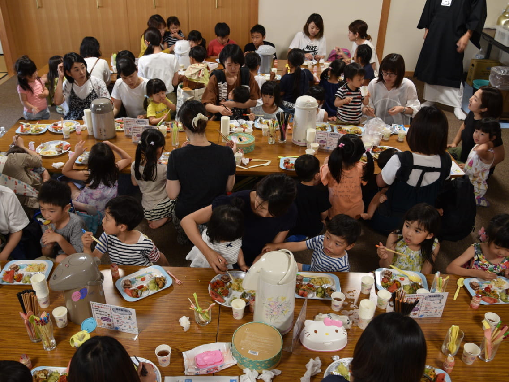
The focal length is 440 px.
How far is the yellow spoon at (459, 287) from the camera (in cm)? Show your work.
Edges: (461, 277), (456, 299)
True size parallel to the image plane ≈ 11.5 cm
Size in the image = √((461 − 456)² + (299 − 277)²) = 23 px
Distance = focal length × true size / size in the image = 440 × 11.5 / 23 = 220.0 cm
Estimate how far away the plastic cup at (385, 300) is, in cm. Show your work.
Edges: (384, 289), (384, 309)
True size parallel to the image plane ≈ 9.4 cm
Size in the image = 309 − 289 = 20 px
Distance = focal length × true size / size in the image = 440 × 9.4 / 20 = 206.8 cm
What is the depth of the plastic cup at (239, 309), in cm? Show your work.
Edges: (238, 298), (238, 319)
True size parallel to the image plane ≈ 9.7 cm
Size in the image = 319 − 298 = 21 px
Distance = focal length × true size / size in the image = 440 × 9.7 / 21 = 203.2 cm
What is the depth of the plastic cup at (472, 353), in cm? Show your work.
Edges: (471, 342), (471, 364)
True size parallel to the image plane ≈ 9.1 cm
Size in the image = 364 − 342 = 22 px
Distance = focal length × true size / size in the image = 440 × 9.1 / 22 = 182.0 cm
